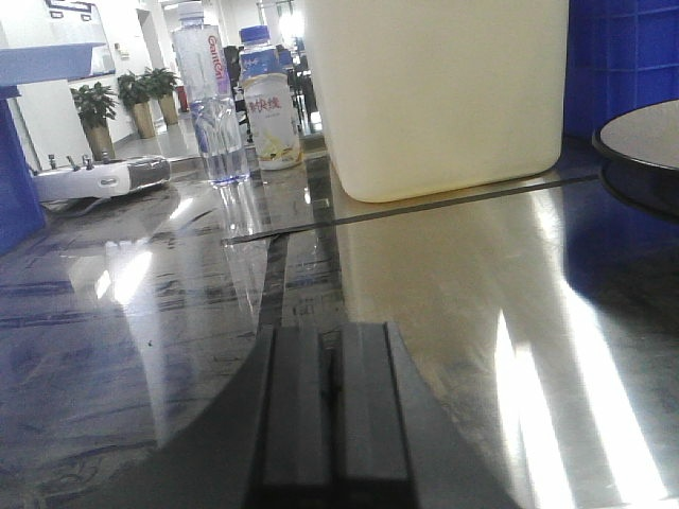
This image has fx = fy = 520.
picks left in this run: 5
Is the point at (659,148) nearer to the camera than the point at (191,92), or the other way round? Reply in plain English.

Looks like the point at (659,148).

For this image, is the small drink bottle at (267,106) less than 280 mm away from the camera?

No

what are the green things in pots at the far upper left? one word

Plants

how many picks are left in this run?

There are 5 picks left in this run.

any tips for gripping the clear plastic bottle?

Grip gently around the middle, keep upright

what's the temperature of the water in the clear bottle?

Can't tell the water's temperature from a photo.

